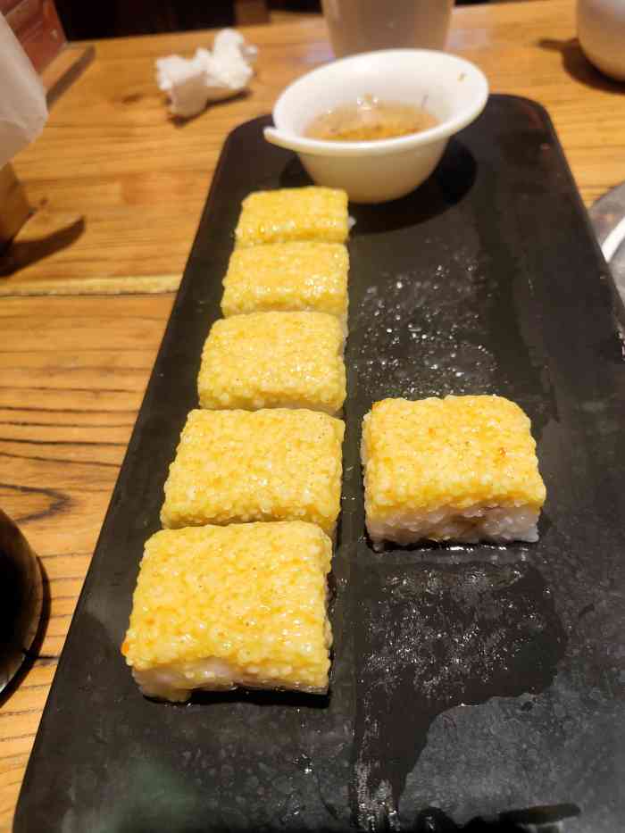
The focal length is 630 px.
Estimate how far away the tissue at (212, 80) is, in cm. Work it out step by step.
Opposite edges: (161, 93), (256, 50)
Actual span ≈ 5.9 cm
Apparent span = √((256 − 161)² + (93 − 50)²) = 104 px
Depth = focal length × actual span / apparent span = 630 × 5.9 / 104 = 35.7 cm
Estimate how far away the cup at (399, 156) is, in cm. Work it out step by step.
Opposite edges: (271, 111), (482, 111)
Actual span ≈ 8.7 cm
Apparent span = 482 − 271 = 211 px
Depth = focal length × actual span / apparent span = 630 × 8.7 / 211 = 26.0 cm
